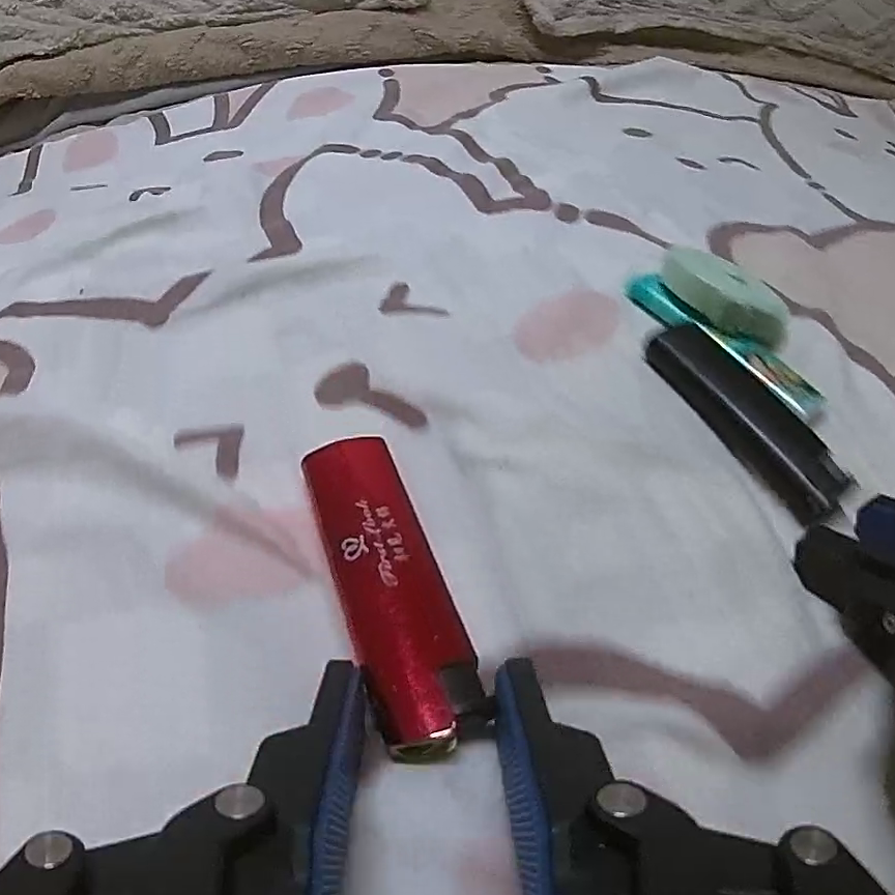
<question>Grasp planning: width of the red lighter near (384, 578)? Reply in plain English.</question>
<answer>About 0.9 inches across.</answer>
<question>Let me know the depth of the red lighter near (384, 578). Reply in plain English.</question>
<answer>About 5.0 inches from the camera.</answer>
